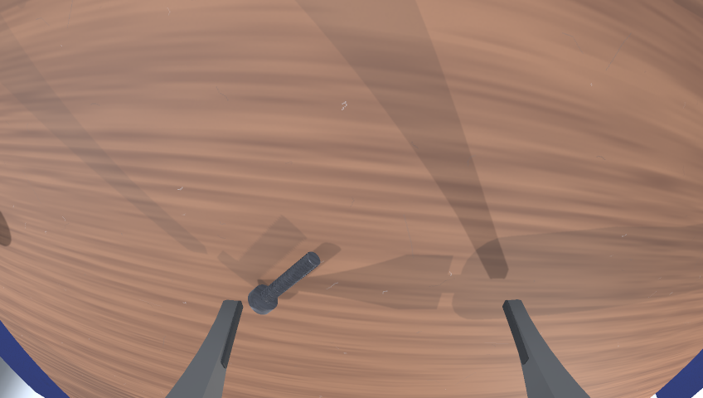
How far does the bolt lie from the point of view of this shot? I need it in centimetres. Digits only.
13
Figure out whether the bolt lies left or right of the hand.
left
Estimate the straight-line distance from the gripper tips to pixel (409,274). I need it in centimetres. Digits only.
2
What's the approach distance from the fingertips to pixel (296,176)? I need it in centimetres. Digits only.
1
I want to know the distance between the gripper fingertips and pixel (659,5). I need it in centimetres. Digits only.
15
With a tolerance of 3.4cm, is the gripper pointed at pixel (296,176)?
no
